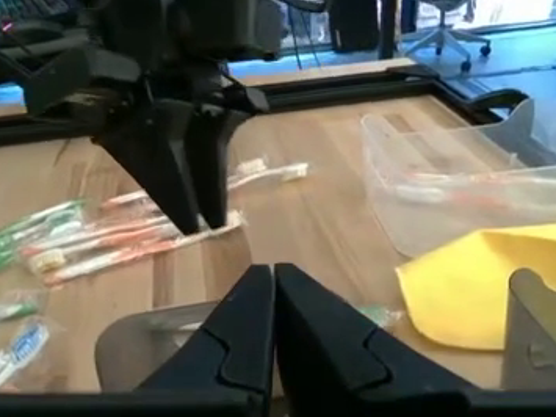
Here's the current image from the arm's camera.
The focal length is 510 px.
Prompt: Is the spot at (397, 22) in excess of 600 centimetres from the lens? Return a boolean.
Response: False

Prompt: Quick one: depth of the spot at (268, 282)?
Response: 9.3 centimetres.

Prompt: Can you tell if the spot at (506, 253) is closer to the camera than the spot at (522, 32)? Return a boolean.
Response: True

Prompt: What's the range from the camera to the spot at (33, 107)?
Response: 23.8 centimetres.

